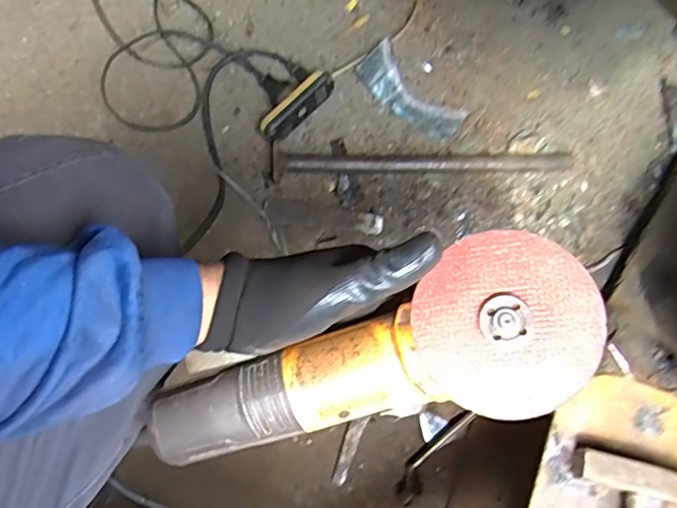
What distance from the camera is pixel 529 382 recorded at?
0.315 meters

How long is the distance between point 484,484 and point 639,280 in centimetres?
29.1

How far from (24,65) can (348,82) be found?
430mm

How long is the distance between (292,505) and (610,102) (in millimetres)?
635

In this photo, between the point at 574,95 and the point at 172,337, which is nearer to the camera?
the point at 172,337

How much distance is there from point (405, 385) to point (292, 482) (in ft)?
1.197

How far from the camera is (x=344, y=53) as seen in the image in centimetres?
76.1

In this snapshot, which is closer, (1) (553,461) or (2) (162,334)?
(2) (162,334)

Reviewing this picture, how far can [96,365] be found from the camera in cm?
31.5

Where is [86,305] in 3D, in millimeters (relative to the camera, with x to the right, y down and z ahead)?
(-132, 27, 301)

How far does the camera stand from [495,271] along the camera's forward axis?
330 millimetres

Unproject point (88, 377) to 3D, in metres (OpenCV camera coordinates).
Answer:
(-0.138, 0.068, 0.316)

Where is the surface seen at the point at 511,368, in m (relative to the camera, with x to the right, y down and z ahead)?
(0.096, 0.064, 0.318)

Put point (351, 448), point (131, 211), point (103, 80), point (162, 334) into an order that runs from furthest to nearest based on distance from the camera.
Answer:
1. point (103, 80)
2. point (351, 448)
3. point (131, 211)
4. point (162, 334)

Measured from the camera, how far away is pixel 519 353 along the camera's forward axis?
31.8 cm

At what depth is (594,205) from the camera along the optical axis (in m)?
0.716

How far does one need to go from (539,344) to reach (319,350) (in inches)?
5.28

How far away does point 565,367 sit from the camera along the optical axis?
1.028 feet

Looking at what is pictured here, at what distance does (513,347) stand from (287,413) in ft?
0.478

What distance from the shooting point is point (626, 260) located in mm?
658

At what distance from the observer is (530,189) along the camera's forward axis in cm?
71.8

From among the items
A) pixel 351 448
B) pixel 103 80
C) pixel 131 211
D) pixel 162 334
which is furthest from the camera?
pixel 103 80

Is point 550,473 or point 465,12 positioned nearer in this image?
point 550,473
